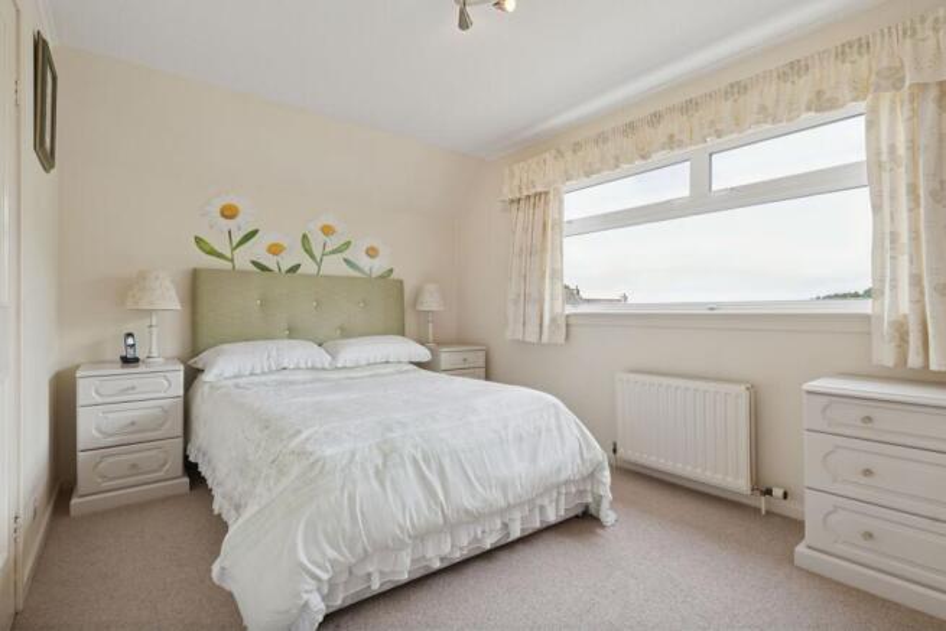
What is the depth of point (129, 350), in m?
2.21
